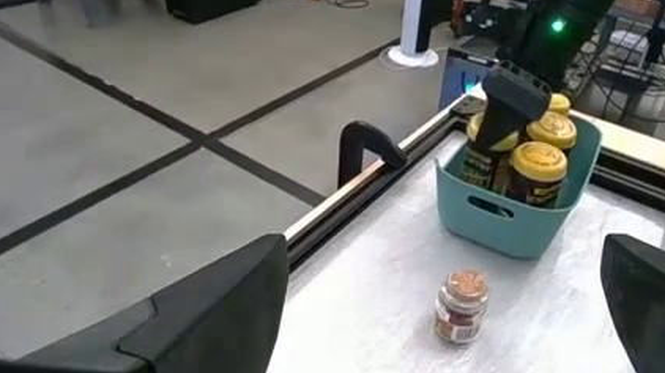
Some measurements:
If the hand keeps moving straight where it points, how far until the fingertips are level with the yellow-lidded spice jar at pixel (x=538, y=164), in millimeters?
352 mm

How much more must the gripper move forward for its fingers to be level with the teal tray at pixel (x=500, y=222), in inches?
13.9 in

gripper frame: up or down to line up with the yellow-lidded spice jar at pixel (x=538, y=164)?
down

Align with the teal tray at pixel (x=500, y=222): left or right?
right

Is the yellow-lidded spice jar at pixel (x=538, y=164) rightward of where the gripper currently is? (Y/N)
Y

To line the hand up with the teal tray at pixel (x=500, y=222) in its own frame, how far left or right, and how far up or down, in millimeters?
82 mm right, then 160 mm down

